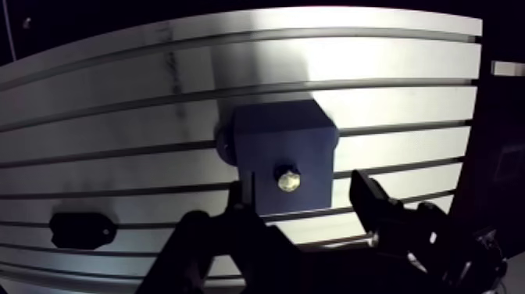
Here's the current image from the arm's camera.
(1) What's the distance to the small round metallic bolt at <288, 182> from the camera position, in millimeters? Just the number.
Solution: 224
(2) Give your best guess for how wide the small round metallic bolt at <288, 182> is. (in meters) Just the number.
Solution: 0.016
